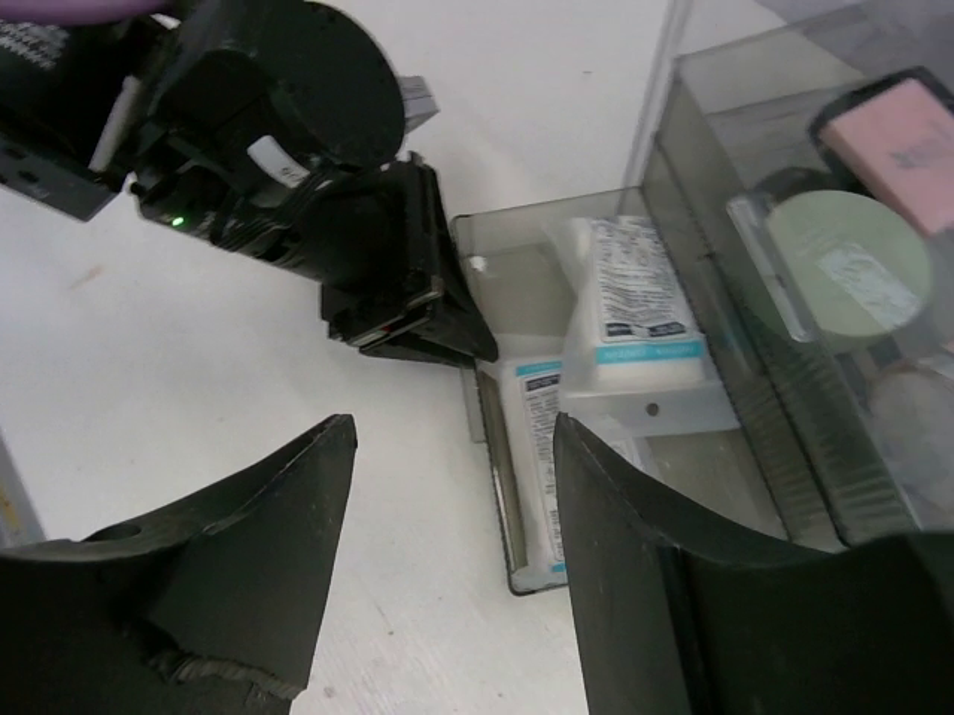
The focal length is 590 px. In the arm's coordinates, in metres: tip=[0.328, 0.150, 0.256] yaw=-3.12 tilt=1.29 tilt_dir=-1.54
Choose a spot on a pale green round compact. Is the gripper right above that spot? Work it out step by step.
Pale green round compact: at (834, 262)
Spot straight below the gripper: (482, 540)
Gap right in the picture ≈ 0.168 m
Gap up in the picture ≈ 0.107 m
Picture right, in the arm's axes = (cos(yaw), sin(yaw)) = (cos(-3.12), sin(-3.12)) = (-1.000, -0.022)
Picture up, in the arm's axes = (-sin(yaw), cos(yaw)) = (0.022, -1.000)
Move = gap right * picture right + gap up * picture up = 0.168 * (-1.000, -0.022) + 0.107 * (0.022, -1.000) = (-0.166, -0.111) m
New position = tip + move = (0.328, 0.150) + (-0.166, -0.111) = (0.162, 0.039) m
Length of the move = sqrt((-0.166)^2 + (-0.111)^2) = 0.200 m
Lined up (within 0.02 m)? 0.200 >= 0.02, so no
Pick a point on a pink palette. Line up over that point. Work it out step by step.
Pink palette: at (902, 142)
Spot straight below the gripper: (482, 540)
Gap right in the picture ≈ 0.210 m
Gap up in the picture ≈ 0.169 m
Picture right, in the arm's axes = (cos(yaw), sin(yaw)) = (cos(-3.12), sin(-3.12)) = (-1.000, -0.022)
Picture up, in the arm's axes = (-sin(yaw), cos(yaw)) = (0.022, -1.000)
Move = gap right * picture right + gap up * picture up = 0.210 * (-1.000, -0.022) + 0.169 * (0.022, -1.000) = (-0.206, -0.174) m
New position = tip + move = (0.328, 0.150) + (-0.206, -0.174) = (0.122, -0.024) m
Length of the move = sqrt((-0.206)^2 + (-0.174)^2) = 0.270 m
Lined up to begin with (within 0.02 m)? 0.270 >= 0.02, so no
